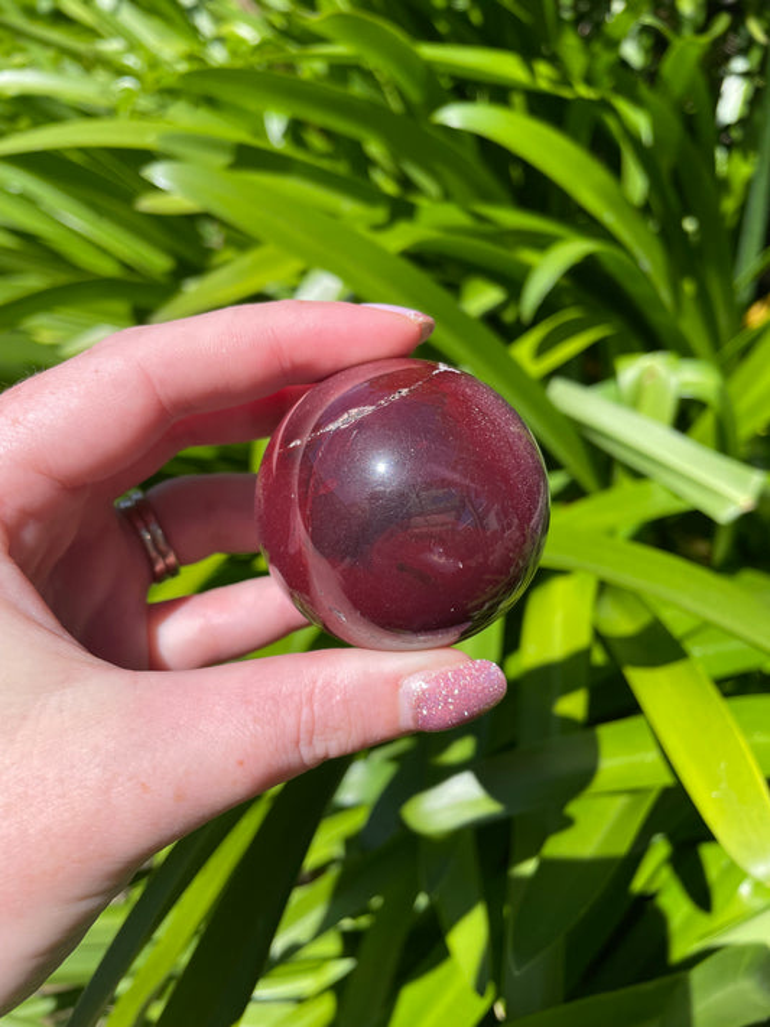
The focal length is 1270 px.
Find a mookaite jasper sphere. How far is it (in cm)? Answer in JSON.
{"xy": [403, 504], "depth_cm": 20.2}
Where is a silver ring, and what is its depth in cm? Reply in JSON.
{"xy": [149, 535], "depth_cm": 30.4}
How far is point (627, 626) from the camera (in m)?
0.288
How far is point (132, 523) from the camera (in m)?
0.303
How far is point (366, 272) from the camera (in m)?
0.310
